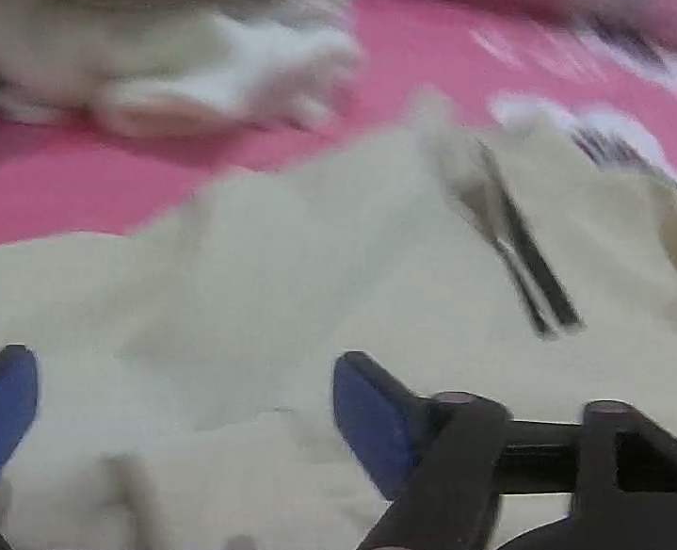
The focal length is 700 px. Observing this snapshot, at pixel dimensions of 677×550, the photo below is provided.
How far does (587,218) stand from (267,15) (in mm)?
232

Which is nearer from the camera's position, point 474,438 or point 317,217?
point 474,438

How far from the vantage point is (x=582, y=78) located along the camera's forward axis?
26.07 inches

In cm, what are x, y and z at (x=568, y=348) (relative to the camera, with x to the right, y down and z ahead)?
(11.3, 3.7, 33.2)

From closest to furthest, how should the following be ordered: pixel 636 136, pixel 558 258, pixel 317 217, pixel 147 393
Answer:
1. pixel 147 393
2. pixel 317 217
3. pixel 558 258
4. pixel 636 136

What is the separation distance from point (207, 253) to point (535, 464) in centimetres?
20.3

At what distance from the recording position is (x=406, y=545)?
0.071m

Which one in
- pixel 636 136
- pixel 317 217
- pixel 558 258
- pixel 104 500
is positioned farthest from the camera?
pixel 636 136

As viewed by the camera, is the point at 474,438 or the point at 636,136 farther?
the point at 636,136

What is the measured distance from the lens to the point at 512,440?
94 mm

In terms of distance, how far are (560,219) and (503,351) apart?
0.417ft

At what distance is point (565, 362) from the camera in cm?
32.3

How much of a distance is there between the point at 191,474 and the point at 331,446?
0.055 metres

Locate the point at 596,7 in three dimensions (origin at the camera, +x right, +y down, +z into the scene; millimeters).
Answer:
(329, -310, 779)

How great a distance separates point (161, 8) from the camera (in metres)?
0.366

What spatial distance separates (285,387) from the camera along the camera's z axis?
255mm

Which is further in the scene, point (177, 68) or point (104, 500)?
point (177, 68)

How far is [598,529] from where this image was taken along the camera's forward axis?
73 millimetres

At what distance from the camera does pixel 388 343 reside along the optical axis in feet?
0.983

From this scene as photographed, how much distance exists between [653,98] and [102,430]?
0.686m

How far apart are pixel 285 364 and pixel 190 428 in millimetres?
51

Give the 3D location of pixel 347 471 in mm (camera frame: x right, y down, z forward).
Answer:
(5, 68, 240)

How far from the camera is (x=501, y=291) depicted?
0.360 meters
